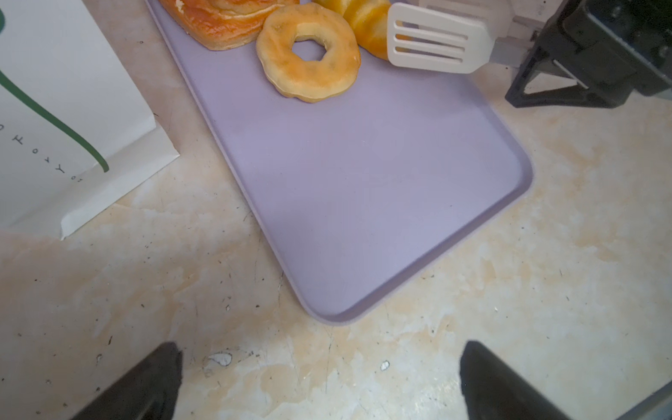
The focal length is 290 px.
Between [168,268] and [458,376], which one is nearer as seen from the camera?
[168,268]

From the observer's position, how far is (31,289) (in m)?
0.201

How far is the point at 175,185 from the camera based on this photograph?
0.241 m

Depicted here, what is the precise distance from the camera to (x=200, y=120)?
0.261 m

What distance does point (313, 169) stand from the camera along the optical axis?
266 mm

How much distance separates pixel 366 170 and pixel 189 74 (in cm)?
19.3

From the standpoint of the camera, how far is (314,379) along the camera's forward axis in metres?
0.223

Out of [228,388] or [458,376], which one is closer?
[228,388]

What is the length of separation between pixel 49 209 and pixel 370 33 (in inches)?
12.01

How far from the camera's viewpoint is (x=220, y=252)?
0.768 ft

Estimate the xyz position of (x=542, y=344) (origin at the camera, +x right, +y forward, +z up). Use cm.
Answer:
(17.7, 26.6, -10.8)

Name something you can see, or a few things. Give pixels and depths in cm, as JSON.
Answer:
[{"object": "tabletop", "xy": [570, 253], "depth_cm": 29.7}, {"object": "croissant", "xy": [352, 7], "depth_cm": 29.4}, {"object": "lilac tray", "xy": [347, 185], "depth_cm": 26.8}]

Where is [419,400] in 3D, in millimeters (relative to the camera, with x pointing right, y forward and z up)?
(63, 234, -137)

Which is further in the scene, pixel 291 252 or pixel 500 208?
pixel 500 208

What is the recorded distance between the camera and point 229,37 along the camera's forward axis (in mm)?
270

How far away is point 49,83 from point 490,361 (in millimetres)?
210

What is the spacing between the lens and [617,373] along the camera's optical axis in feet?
0.893

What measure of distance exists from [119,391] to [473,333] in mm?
256
